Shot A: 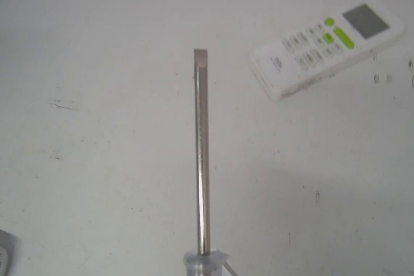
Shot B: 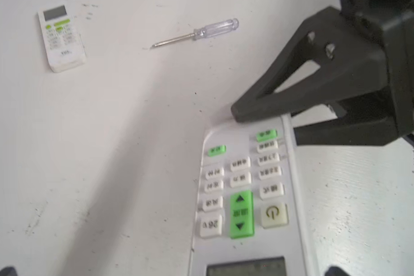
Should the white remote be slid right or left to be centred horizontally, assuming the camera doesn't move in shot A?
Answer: left
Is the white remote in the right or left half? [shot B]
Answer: left
